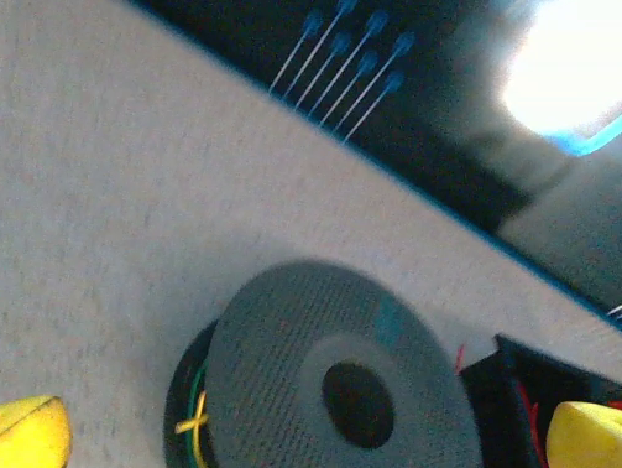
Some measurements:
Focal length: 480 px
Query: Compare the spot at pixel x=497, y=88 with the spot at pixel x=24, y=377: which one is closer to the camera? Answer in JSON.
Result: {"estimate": "spot at pixel x=24, y=377"}
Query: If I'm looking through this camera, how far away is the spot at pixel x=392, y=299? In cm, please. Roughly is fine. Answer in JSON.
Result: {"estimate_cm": 36}
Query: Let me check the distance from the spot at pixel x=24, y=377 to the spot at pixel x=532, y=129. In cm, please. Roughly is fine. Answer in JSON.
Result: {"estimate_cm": 55}
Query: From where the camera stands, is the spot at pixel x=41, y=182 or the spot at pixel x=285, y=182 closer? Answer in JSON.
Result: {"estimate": "spot at pixel x=41, y=182"}
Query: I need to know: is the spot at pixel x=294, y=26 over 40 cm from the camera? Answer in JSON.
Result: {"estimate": true}
